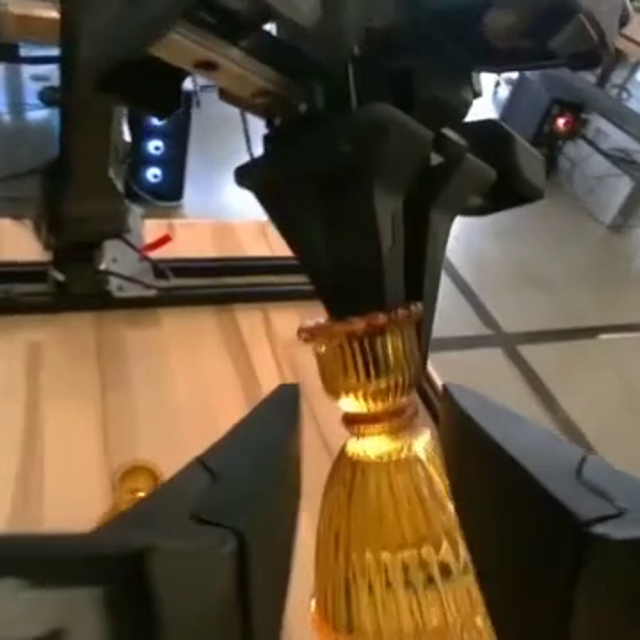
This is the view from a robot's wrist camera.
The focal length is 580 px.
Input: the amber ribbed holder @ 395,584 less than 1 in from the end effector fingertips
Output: nope
